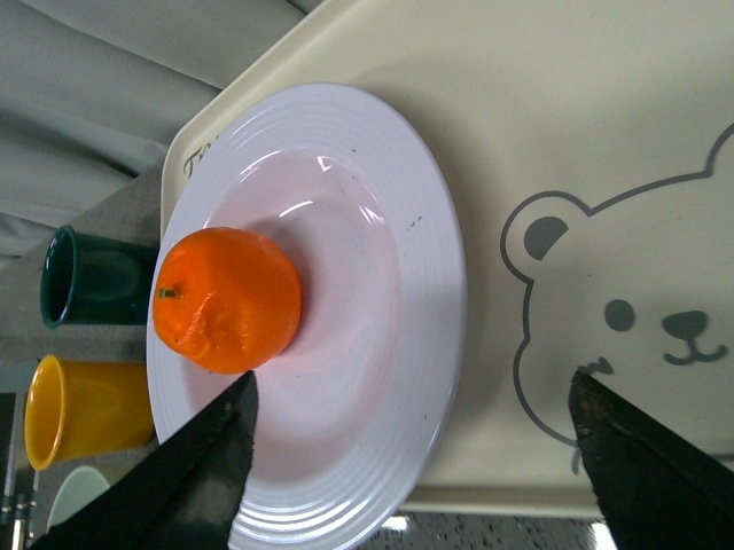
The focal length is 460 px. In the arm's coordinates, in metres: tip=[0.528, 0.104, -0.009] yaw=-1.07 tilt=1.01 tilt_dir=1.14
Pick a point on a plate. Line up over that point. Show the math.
Plate: at (322, 171)
Where the gripper would land: (551, 384)
Gap right in the image ≈ -0.101 m
Gap up in the image ≈ 0.105 m
Image right, in the arm's axes = (cos(yaw), sin(yaw)) = (cos(-1.07), sin(-1.07)) = (0.480, -0.877)
Image up, in the arm's axes = (-sin(yaw), cos(yaw)) = (0.877, 0.480)
Move = gap right · image right + gap up · image up = -0.101 · (0.480, -0.877) + 0.105 · (0.877, 0.480) = (0.044, 0.139) m
Goal = tip + move = (0.528, 0.104) + (0.044, 0.139) = (0.572, 0.243) m
Distance to move = √(0.044² + 0.139²) = 0.146 m
Lined up already (within 0.02 m)? 0.146 ≥ 0.02, so no
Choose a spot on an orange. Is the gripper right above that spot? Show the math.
Orange: at (227, 287)
Where the gripper would land: (551, 384)
Gap right in the image ≈ -0.119 m
Gap up in the image ≈ 0.041 m
Image right, in the arm's axes = (cos(yaw), sin(yaw)) = (cos(-1.07), sin(-1.07)) = (0.480, -0.877)
Image up, in the arm's axes = (-sin(yaw), cos(yaw)) = (0.877, 0.480)
Move = gap right · image right + gap up · image up = -0.119 · (0.480, -0.877) + 0.041 · (0.877, 0.480) = (-0.021, 0.124) m
Goal = tip + move = (0.528, 0.104) + (-0.021, 0.124) = (0.507, 0.228) m
Distance to move = √((-0.021)² + 0.124²) = 0.126 m
Lined up (within 0.02 m)? 0.126 ≥ 0.02, so no
